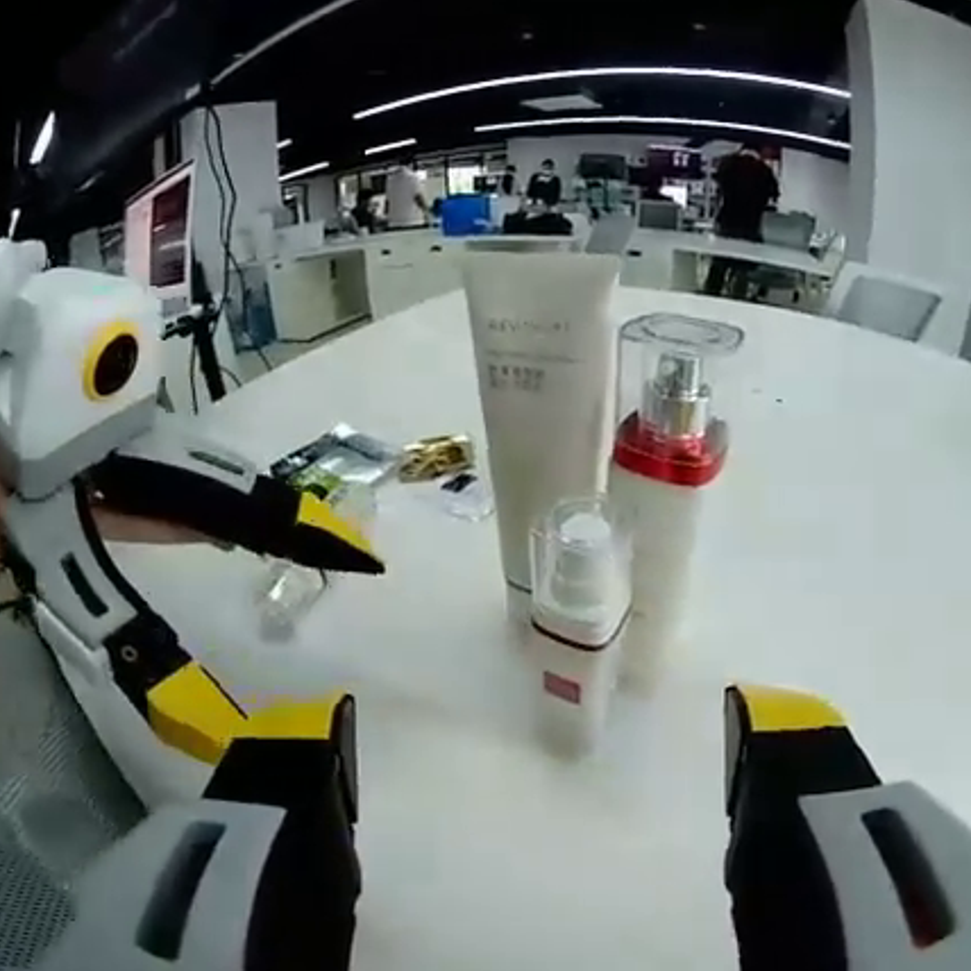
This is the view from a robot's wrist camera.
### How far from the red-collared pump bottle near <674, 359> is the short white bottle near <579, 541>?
roughly 66 millimetres

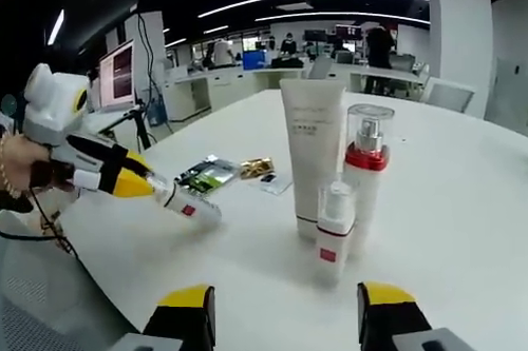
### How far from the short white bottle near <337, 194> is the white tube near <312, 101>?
roughly 88 millimetres

